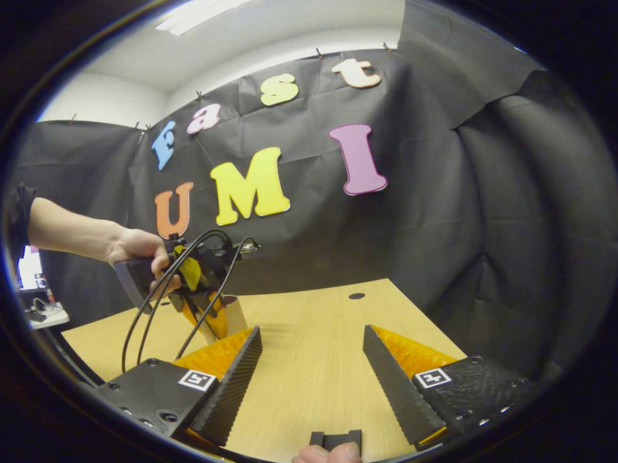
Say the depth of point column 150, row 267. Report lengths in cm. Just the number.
22.6
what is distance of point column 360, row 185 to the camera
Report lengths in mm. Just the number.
733
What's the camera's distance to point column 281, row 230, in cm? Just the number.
81.3
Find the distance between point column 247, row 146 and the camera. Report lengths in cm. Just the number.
87.8
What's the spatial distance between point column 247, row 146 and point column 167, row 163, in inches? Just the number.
24.9
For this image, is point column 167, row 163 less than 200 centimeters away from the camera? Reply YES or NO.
YES.
